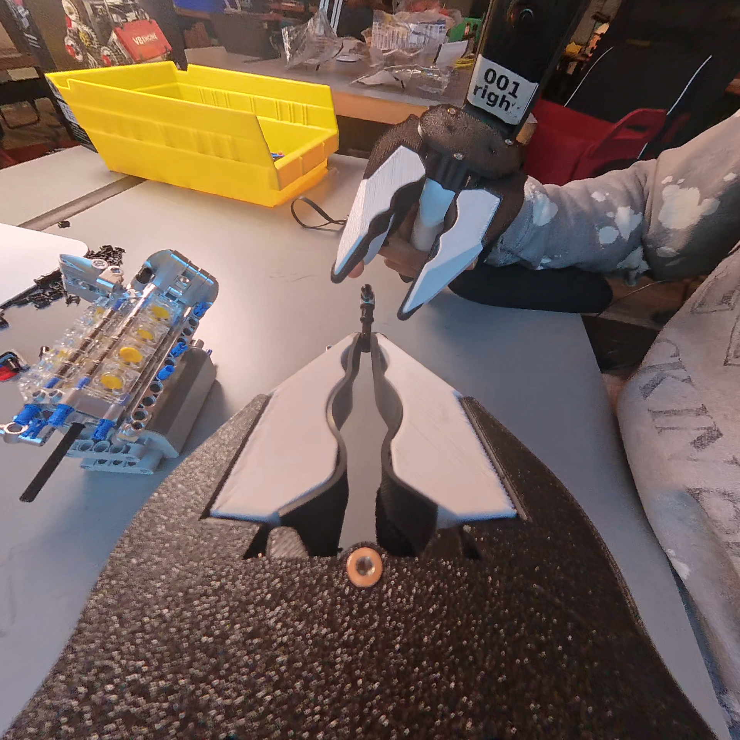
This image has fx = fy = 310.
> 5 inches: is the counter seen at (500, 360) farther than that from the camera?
Yes
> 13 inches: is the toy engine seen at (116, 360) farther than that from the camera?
No
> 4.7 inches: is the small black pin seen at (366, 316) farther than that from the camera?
Yes
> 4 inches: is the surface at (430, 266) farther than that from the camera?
Yes
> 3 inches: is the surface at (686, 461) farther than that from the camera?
Yes
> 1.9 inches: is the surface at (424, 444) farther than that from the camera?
Yes
